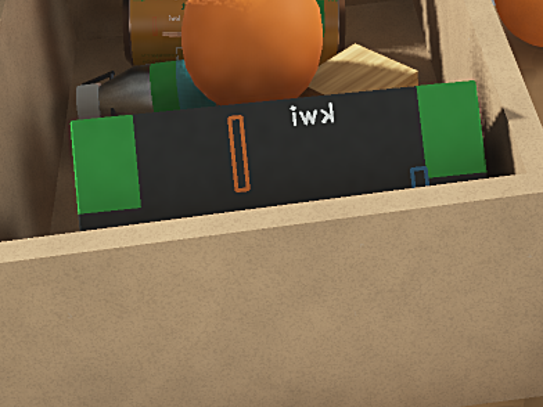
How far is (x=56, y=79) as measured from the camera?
73.5 cm

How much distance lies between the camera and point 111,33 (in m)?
0.821

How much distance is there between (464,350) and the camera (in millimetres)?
509

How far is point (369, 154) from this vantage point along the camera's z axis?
1.619 ft

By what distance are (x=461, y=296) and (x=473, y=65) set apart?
0.137m

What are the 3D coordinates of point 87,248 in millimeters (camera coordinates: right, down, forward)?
(-72, 18, 463)

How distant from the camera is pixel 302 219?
18.14 inches

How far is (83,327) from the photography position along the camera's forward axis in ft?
1.599

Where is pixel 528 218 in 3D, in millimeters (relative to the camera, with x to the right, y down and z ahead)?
(102, 6, 463)

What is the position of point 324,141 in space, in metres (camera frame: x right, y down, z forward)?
(0.022, -0.026, 0.494)

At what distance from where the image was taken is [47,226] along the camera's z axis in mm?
659

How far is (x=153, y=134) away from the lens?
49.6 cm

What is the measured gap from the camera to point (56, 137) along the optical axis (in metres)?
0.712
